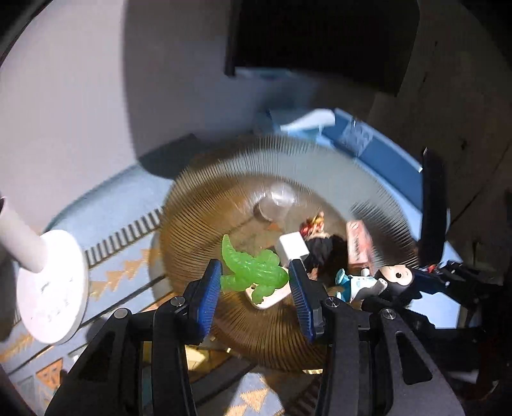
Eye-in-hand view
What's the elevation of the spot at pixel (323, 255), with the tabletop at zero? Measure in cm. 3.0 centimeters.
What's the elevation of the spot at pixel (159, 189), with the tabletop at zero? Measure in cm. 0.0 centimeters.
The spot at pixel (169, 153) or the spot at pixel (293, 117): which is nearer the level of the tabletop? The spot at pixel (169, 153).
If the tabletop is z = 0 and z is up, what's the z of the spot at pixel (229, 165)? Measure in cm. 5.1 centimeters.
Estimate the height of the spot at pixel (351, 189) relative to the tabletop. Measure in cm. 4.1 centimeters.
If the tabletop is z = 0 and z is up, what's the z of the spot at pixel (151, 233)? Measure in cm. 0.0 centimeters.
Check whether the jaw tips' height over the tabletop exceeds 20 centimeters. No.
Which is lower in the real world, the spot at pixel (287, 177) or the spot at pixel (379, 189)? The spot at pixel (287, 177).
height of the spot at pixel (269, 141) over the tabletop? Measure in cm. 7.0 centimeters.
